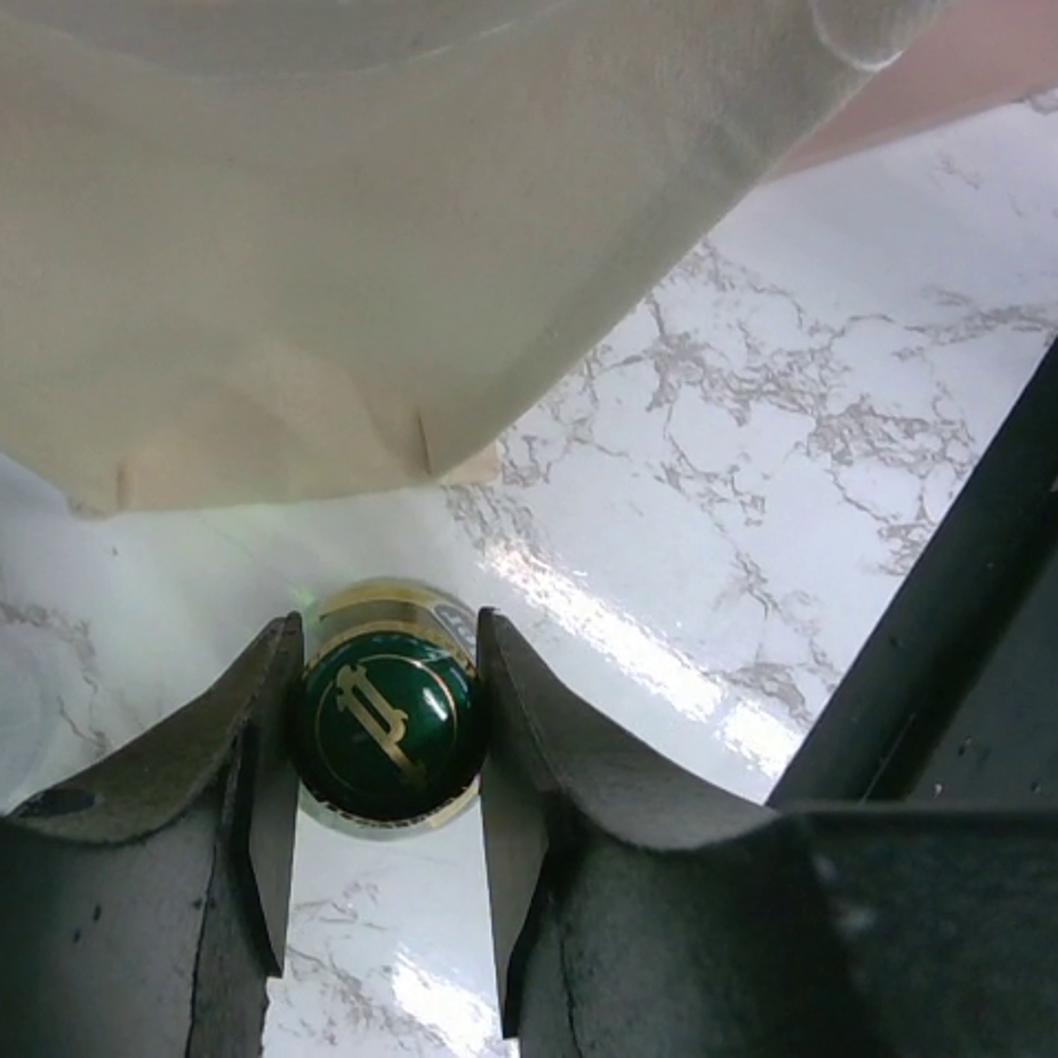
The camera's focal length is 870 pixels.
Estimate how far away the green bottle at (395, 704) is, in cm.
10.5
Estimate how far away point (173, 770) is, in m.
0.080
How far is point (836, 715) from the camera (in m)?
0.308
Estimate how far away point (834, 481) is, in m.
0.318
